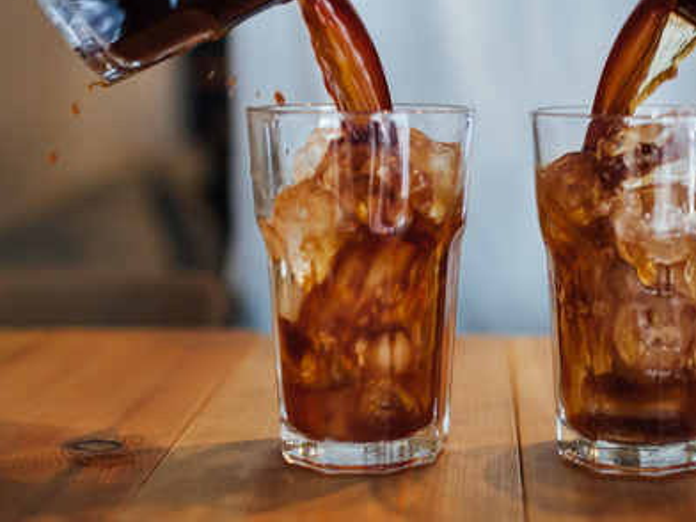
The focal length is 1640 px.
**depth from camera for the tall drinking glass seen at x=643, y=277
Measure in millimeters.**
621 millimeters.

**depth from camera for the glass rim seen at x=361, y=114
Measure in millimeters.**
612 millimeters.

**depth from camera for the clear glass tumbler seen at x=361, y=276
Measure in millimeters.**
622 millimeters.

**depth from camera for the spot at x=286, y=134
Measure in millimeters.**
622 millimeters.

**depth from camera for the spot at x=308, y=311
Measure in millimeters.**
629 millimeters.

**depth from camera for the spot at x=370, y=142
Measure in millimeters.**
614 millimeters.

